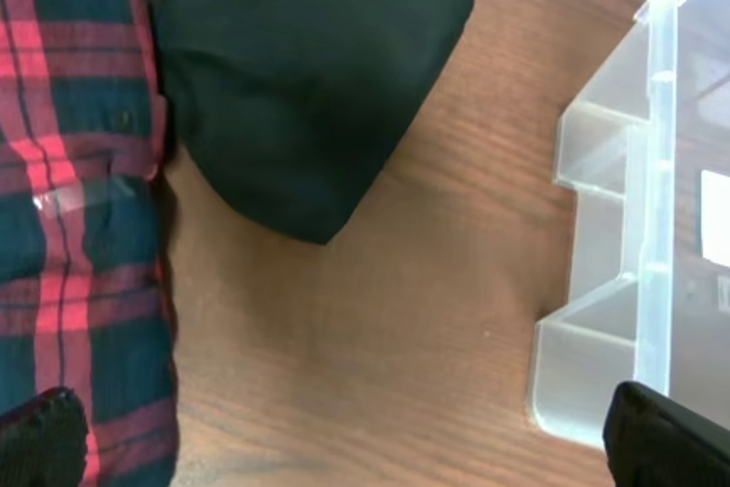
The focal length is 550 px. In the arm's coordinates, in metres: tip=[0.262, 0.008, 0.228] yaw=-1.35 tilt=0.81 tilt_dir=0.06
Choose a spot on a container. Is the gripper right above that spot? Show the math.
Container: at (713, 159)
Where the gripper would land: (261, 413)
Gap right in the picture ≈ 0.334 m
Gap up in the picture ≈ 0.186 m
Picture right, in the arm's axes = (cos(yaw), sin(yaw)) = (cos(-1.35), sin(-1.35)) = (0.219, -0.976)
Picture up, in the arm's axes = (-sin(yaw), cos(yaw)) = (0.976, 0.219)
Move = gap right × picture right + gap up × picture up = 0.334 × (0.219, -0.976) + 0.186 × (0.976, 0.219) = (0.255, -0.285) m
Goal = tip + move = (0.262, 0.008) + (0.255, -0.285) = (0.517, -0.277) m
Length of the move = √(0.255² + (-0.285)²) = 0.382 m
Lined up (within 0.02 m)? 0.382 ≥ 0.02, so no
